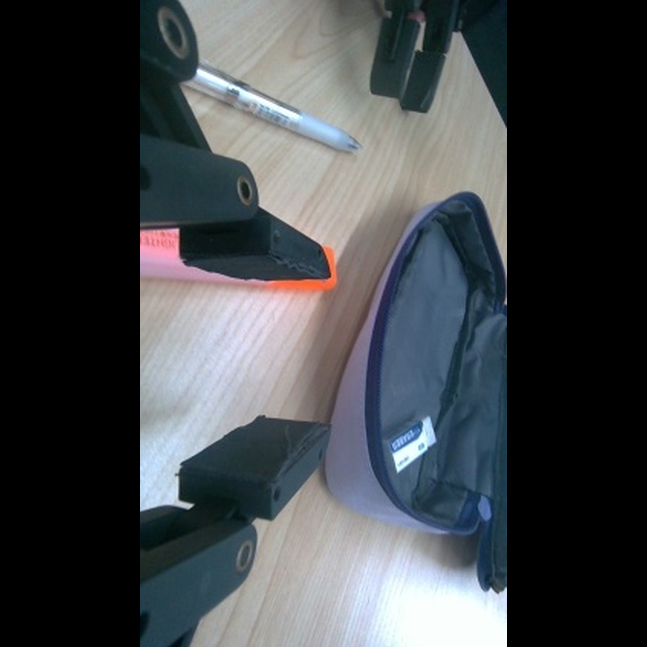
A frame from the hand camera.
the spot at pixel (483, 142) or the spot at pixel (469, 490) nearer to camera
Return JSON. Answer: {"estimate": "spot at pixel (469, 490)"}
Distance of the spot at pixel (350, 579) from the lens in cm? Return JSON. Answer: {"estimate_cm": 17.6}
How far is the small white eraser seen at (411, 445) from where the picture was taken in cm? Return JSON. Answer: {"estimate_cm": 19.4}
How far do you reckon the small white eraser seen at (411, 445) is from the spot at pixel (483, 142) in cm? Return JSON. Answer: {"estimate_cm": 37.1}
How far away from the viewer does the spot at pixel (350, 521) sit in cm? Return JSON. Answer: {"estimate_cm": 18.1}
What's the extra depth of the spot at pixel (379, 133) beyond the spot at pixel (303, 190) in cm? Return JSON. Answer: {"estimate_cm": 5.9}
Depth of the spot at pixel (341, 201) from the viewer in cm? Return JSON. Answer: {"estimate_cm": 21.3}
